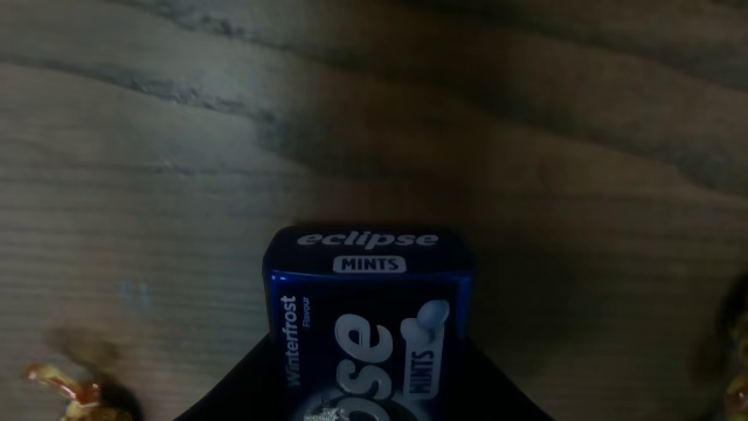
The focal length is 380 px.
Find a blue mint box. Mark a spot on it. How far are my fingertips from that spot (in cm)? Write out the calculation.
Where the fingertips would meet: at (372, 331), depth ~ 9.9 cm
Blue mint box: at (369, 282), depth ~ 7.1 cm
Ahead = object depth - fingertip depth = 7.1 - 9.9 = -2.8 cm
Right of the fingertips ~ -0.1 cm
Down from the fingertips ~ -1.8 cm
Total distance = sqrt(ahead**2 + right**2 + down**2) = sqrt((-2.8)**2 + (-0.1)**2 + (-1.8)**2) = 3.3 cm
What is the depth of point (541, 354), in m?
0.105
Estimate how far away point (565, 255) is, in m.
0.095
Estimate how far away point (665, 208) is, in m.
0.091
